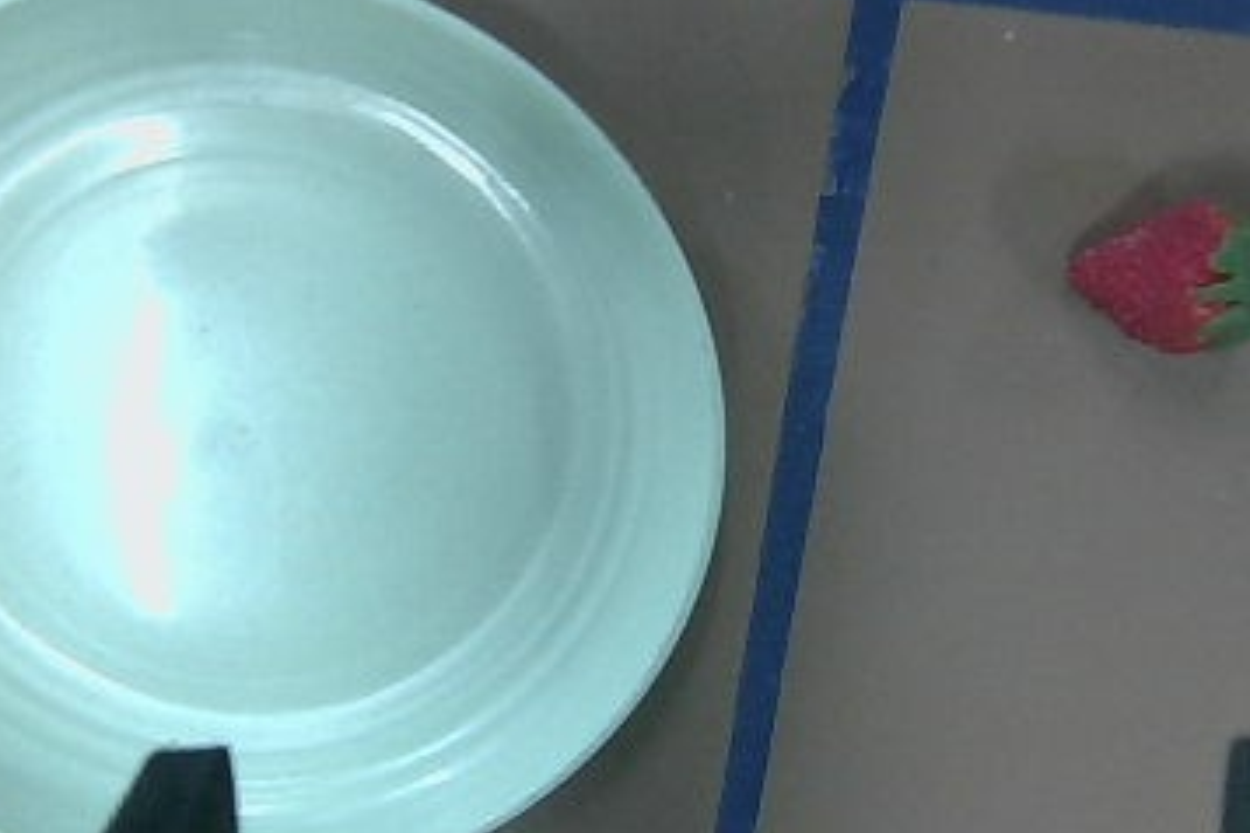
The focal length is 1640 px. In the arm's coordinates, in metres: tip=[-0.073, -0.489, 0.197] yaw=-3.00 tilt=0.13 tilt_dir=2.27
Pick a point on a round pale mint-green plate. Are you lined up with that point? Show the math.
Round pale mint-green plate: pixel (211, 355)
Going straight down, the gripper lands at: (624, 303)
Gap right in the image ≈ -0.084 m
Gap up in the image ≈ -0.010 m
Image right, in the arm's axes = (cos(yaw), sin(yaw)) = (cos(-3.00), sin(-3.00)) = (-0.990, -0.141)
Image up, in the arm's axes = (-sin(yaw), cos(yaw)) = (0.141, -0.990)
Move = gap right * image right + gap up * image up = -0.084 * (-0.990, -0.141) + (-0.010) * (0.141, -0.990) = (0.082, 0.022) m
Goal = tip + move = (-0.073, -0.489) + (0.082, 0.022) = (0.009, -0.467) m
Length of the move = sqrt(0.082^2 + 0.022^2) = 0.085 m
Lined up (within 0.02 m)? 0.085 >= 0.02, so no
